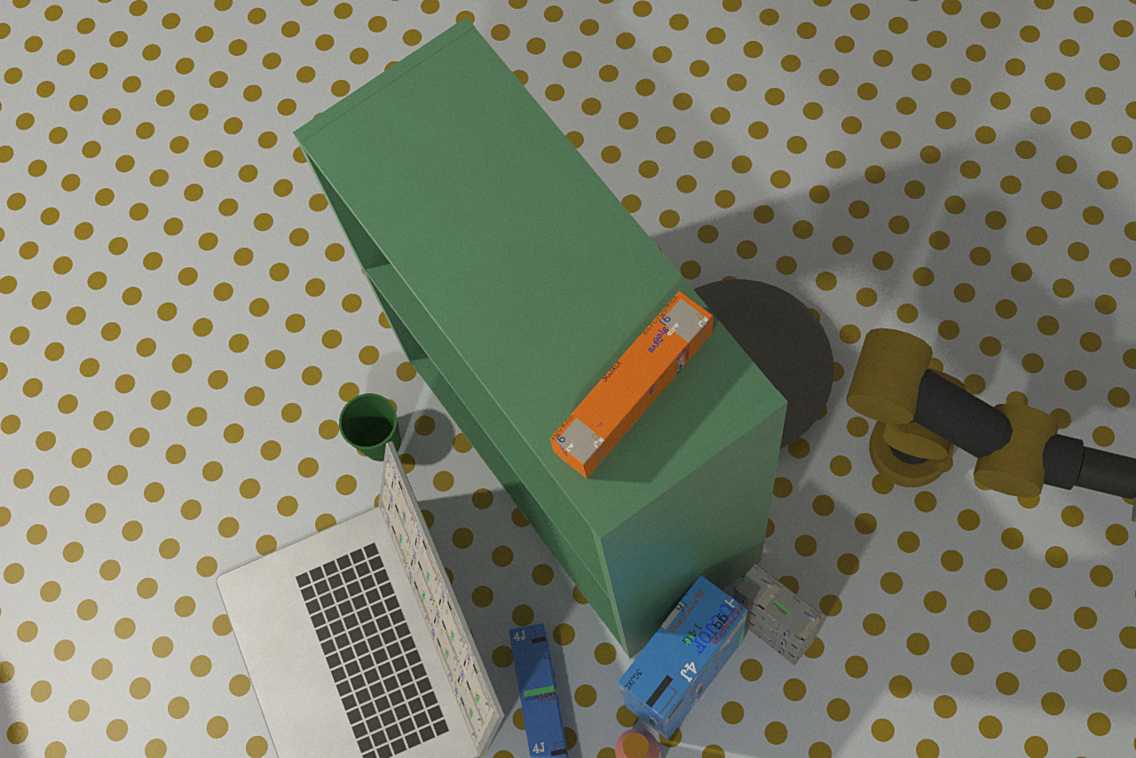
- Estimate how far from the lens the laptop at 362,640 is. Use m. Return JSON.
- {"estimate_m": 2.01}
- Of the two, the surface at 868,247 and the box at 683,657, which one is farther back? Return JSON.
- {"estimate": "surface at 868,247"}
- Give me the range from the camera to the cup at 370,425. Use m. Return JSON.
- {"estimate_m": 2.11}
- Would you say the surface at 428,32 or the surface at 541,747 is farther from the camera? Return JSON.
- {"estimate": "surface at 428,32"}
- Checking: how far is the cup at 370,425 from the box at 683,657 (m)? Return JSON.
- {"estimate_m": 0.57}
